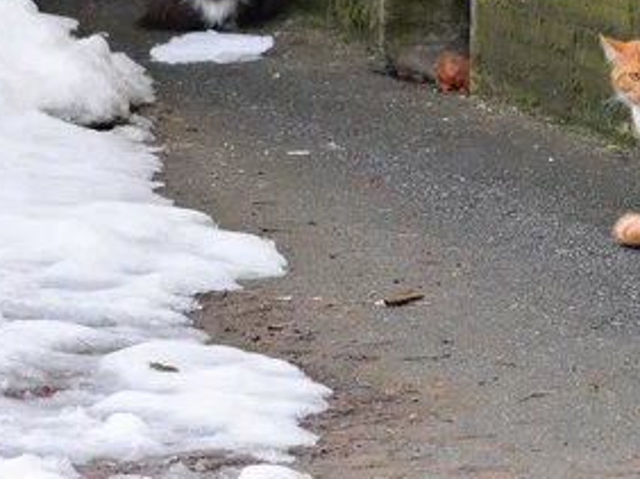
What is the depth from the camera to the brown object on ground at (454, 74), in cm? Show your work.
Opposite edges: (451, 51), (451, 92)
Real size across the view ≈ 14.8 cm
Size in pixels = 92 - 51 = 41 px
Focal length ≈ 4340 px
Distance = focal length * real size / size in pixels = 4340 * 14.8 / 41 = 1566.6 cm
